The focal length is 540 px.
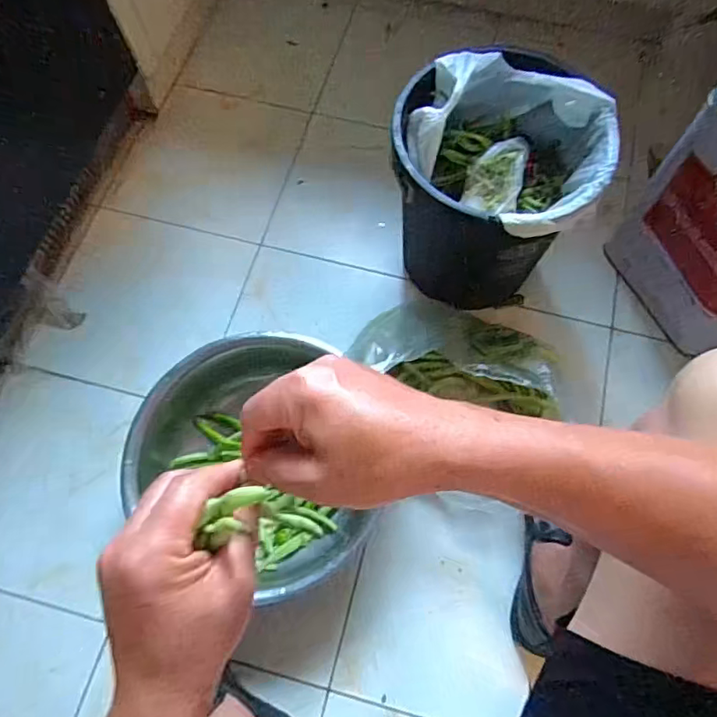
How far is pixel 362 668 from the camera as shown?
28.52 inches

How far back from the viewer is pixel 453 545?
0.757 meters

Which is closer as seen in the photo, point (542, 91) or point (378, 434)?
point (378, 434)

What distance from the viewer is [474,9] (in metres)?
1.055

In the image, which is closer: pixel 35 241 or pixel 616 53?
pixel 35 241

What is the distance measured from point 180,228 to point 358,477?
78.2cm

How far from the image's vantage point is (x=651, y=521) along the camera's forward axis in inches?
10.87

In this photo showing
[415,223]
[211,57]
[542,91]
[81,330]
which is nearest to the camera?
[542,91]

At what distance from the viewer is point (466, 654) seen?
699 mm

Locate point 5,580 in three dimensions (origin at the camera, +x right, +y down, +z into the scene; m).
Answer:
(-0.488, 0.307, 0.785)

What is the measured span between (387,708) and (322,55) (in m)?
1.100

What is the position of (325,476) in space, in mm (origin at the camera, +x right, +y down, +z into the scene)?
(-17, 62, 292)

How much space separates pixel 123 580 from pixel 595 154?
66.5 cm

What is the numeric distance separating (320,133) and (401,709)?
0.935m

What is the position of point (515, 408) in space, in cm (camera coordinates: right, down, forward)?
(21.5, 6.9, 74.0)

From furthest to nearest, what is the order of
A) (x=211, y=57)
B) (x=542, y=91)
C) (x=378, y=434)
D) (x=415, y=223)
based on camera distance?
(x=211, y=57) > (x=415, y=223) > (x=542, y=91) > (x=378, y=434)

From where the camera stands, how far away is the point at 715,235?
66.4 cm

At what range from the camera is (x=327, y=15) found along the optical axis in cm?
104.7

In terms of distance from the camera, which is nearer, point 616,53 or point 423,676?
point 423,676

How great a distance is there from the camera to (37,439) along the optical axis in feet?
2.787

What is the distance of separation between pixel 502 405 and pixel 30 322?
2.401ft

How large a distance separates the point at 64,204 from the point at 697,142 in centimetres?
90.1

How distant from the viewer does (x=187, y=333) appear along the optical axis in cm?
91.2
